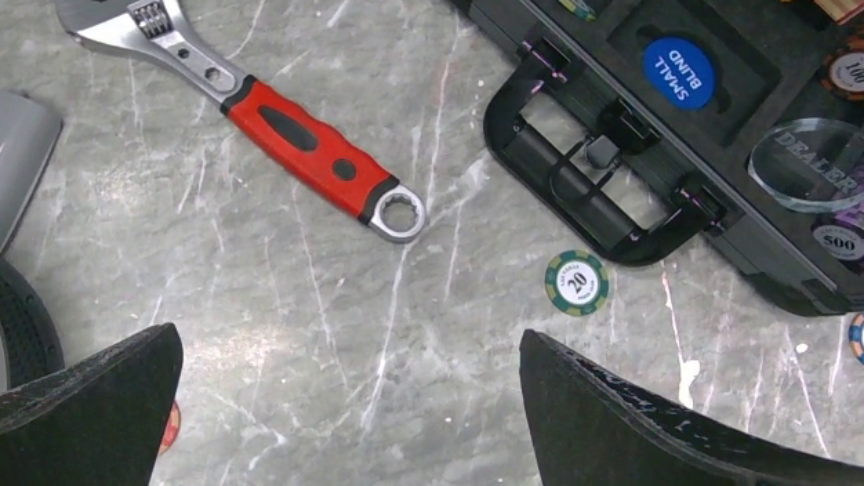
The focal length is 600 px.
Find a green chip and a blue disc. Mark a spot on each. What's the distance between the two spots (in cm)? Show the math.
Green chip: pixel (573, 276), depth ≈ 35.9 cm
Blue disc: pixel (679, 69), depth ≈ 35.5 cm
Offset in the image plane ≈ 14.0 cm
Depth offset = 35.9 - 35.5 = 0.4 cm
Total distance = √(offset in the image plane² + depth offset²) = √(14.0² + 0.4²) = 14.0 cm
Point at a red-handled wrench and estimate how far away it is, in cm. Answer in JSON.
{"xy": [130, 24], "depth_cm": 34.3}
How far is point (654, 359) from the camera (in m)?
0.359
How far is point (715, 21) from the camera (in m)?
0.350
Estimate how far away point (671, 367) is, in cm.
36.0
